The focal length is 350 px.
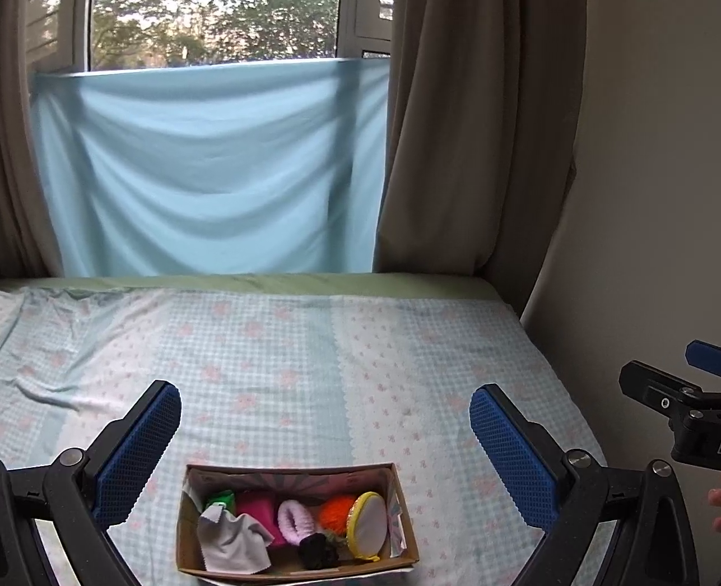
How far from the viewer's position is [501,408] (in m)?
0.10

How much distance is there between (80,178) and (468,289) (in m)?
1.42

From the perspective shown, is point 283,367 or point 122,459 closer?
point 122,459

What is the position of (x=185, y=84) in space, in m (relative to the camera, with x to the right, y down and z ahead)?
(-0.518, -0.644, 0.821)

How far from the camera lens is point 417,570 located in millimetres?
433

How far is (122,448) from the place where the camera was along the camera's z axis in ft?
0.23

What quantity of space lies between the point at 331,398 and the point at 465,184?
0.65 meters

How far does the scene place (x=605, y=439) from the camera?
2.376 ft

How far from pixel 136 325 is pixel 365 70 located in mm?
1008

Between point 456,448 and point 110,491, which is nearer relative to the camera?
point 110,491

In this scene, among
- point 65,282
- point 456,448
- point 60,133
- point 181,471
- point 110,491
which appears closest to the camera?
point 110,491

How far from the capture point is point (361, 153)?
3.492 ft

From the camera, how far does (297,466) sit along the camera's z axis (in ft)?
1.91

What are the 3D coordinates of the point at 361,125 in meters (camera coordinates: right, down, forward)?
(0.012, -0.528, 1.007)

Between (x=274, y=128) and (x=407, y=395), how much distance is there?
85.6 cm

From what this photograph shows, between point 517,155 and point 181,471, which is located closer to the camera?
point 181,471

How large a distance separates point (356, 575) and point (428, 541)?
17.5 centimetres

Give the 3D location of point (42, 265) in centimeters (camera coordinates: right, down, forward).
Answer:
(-118.7, -10.3, 88.9)

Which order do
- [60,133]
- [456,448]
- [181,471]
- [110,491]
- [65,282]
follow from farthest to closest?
[65,282]
[60,133]
[456,448]
[181,471]
[110,491]

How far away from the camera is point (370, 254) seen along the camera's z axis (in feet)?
4.22

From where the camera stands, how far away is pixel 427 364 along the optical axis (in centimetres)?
84.8

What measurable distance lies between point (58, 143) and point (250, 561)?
4.341ft

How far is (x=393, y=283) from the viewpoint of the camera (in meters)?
1.12
